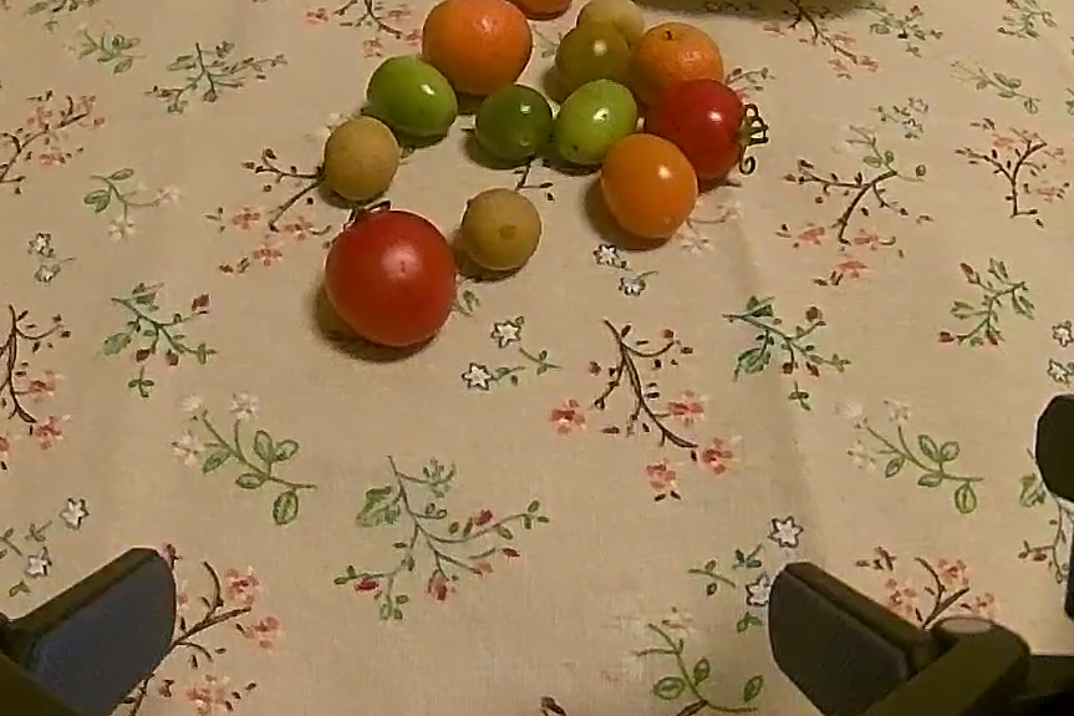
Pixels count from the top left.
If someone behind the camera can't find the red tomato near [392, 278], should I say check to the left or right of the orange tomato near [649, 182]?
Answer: left
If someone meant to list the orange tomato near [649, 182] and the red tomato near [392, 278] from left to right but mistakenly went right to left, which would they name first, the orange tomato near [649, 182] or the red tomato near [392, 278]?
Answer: the orange tomato
